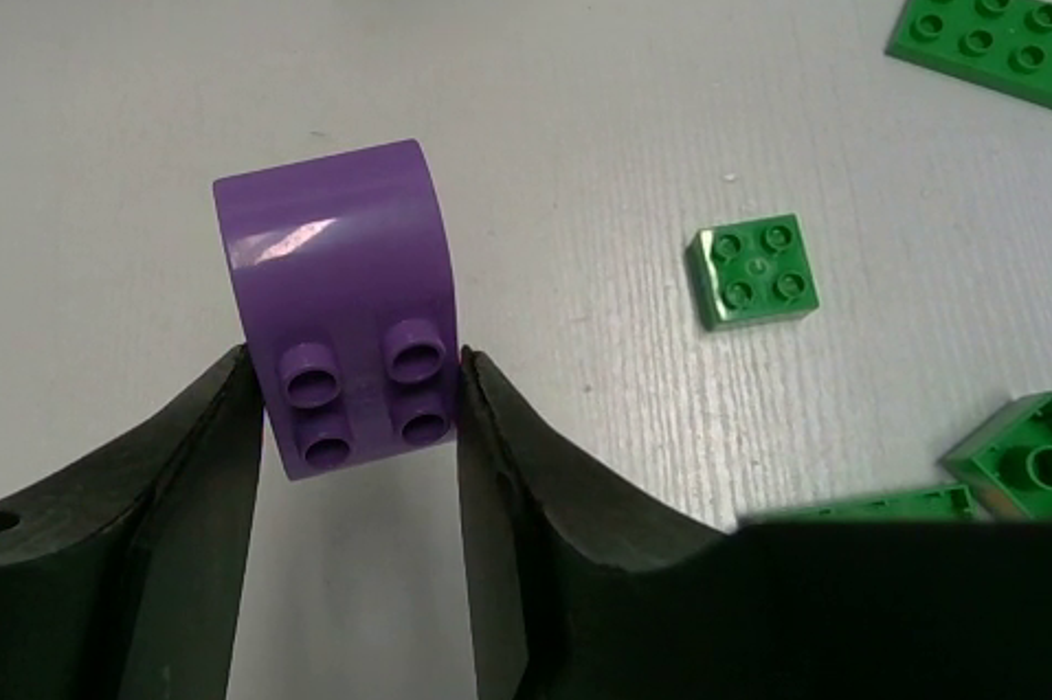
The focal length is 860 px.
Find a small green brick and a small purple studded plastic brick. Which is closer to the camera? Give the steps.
Small green brick: at (1024, 47), depth ≈ 28.1 cm
Small purple studded plastic brick: at (337, 240), depth ≈ 12.1 cm
Compare the depths: 12.1 < 28.1
Closer: small purple studded plastic brick
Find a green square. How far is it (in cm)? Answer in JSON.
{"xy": [1028, 459], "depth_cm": 24.6}
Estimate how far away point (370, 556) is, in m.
0.293
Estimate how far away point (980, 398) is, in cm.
27.1
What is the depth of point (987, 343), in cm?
27.5
